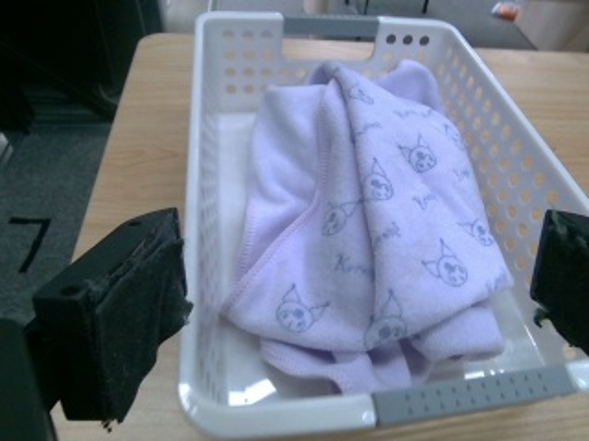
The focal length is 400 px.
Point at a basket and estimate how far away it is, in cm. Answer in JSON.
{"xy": [507, 381], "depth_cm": 14.6}
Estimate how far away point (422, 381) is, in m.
0.210
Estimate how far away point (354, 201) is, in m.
0.225
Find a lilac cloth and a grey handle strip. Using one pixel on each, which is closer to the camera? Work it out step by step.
Lilac cloth: pixel (370, 263), depth: about 20.7 cm
Grey handle strip: pixel (444, 399), depth: about 13.9 cm
Compare the depths: 13.9 < 20.7
Closer: grey handle strip
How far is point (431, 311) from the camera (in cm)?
19.1
